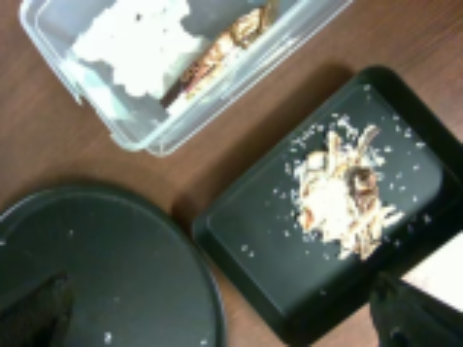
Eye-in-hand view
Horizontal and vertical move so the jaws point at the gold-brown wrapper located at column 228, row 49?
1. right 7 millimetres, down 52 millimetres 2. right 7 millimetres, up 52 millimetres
2.
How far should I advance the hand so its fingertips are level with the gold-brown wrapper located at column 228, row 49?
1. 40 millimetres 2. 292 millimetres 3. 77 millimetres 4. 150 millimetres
2.
